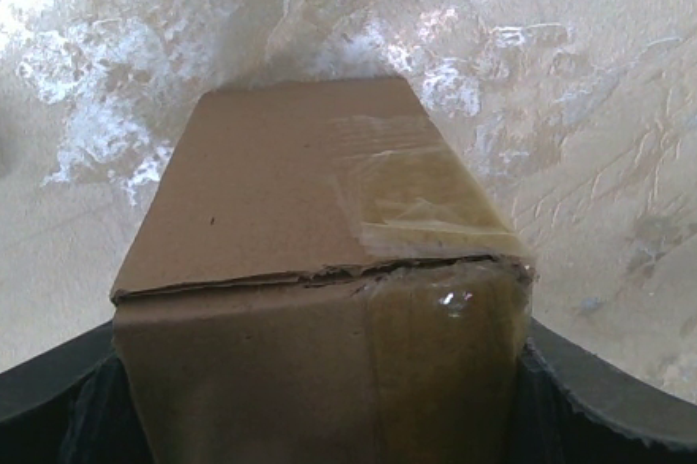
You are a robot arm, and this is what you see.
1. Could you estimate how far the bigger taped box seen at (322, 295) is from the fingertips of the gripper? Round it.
~6 cm
